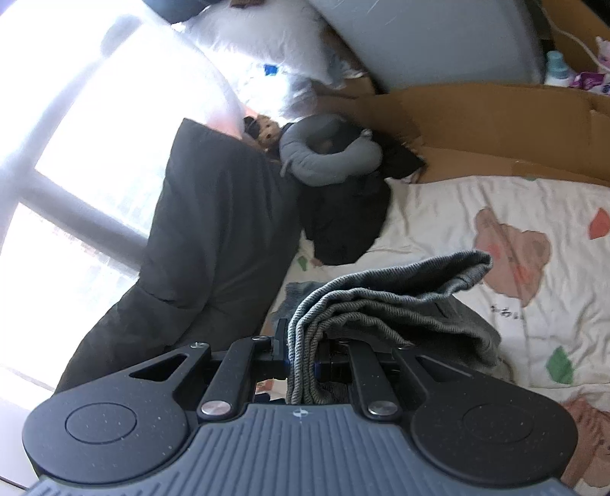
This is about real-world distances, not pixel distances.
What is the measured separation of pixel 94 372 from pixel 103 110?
77.5 centimetres

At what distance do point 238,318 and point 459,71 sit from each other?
34.17 inches

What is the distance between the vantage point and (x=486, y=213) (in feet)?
1.76

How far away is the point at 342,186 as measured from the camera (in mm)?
732

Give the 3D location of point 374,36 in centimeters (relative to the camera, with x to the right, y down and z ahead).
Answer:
(17.0, -54.5, 51.3)

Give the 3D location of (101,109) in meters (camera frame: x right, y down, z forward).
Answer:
(-0.590, -0.445, 0.584)

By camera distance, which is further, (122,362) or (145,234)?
(145,234)

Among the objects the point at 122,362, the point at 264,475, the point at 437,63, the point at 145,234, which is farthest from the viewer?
the point at 145,234

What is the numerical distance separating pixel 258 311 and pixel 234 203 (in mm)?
319

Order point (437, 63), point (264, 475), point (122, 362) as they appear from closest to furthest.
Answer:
point (264, 475) < point (437, 63) < point (122, 362)

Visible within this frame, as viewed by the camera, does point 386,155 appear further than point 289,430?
Yes

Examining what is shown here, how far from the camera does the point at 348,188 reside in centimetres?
71.9

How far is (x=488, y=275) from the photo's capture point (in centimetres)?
48.9

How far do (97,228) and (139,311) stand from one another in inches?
10.84

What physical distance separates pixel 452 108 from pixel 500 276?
1.366ft

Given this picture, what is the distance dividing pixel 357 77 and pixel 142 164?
2.161 ft

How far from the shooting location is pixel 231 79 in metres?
0.74

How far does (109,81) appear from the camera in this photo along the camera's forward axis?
0.56 metres

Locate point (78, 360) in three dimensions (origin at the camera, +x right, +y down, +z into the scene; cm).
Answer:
(-68.5, 29.9, 62.6)

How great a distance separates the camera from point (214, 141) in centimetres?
74.3

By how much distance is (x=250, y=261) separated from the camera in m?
0.80

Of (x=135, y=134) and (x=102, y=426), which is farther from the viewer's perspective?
(x=135, y=134)

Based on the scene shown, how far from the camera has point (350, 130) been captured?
0.81m
